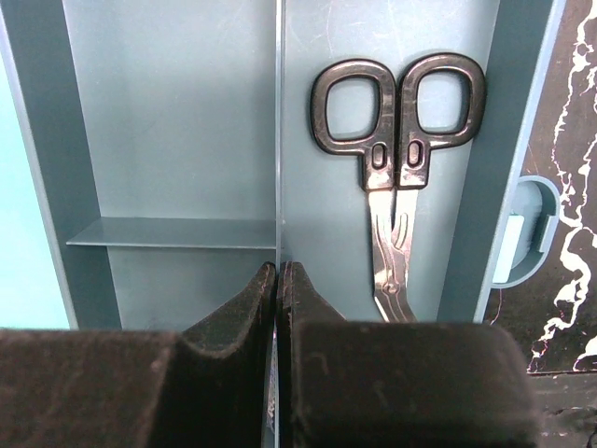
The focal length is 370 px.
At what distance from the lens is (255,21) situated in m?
0.125

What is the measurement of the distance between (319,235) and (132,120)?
0.273ft

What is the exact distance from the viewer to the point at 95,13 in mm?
121

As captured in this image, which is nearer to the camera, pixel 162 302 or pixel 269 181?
pixel 269 181

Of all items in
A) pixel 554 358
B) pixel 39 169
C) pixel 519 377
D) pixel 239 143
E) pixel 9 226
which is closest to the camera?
pixel 519 377

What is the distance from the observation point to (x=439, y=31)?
0.413ft

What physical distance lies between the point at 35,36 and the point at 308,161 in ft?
0.308

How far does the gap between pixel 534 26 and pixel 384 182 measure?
2.57 inches

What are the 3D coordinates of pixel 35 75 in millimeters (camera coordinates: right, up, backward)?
(-80, 46, -110)

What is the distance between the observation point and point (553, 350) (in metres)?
0.300

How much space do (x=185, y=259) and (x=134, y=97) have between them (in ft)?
0.217

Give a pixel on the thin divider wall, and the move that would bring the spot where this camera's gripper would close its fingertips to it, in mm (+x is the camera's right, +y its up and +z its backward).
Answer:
(279, 141), offset (1, 46, 25)

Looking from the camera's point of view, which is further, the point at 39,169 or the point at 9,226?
the point at 9,226

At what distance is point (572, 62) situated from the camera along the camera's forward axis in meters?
0.220

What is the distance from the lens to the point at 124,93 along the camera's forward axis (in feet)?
0.426

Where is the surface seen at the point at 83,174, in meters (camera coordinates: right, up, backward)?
(-0.079, 0.020, -0.133)

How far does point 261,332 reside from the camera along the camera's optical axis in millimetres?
96

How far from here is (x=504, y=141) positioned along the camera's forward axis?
0.399 feet
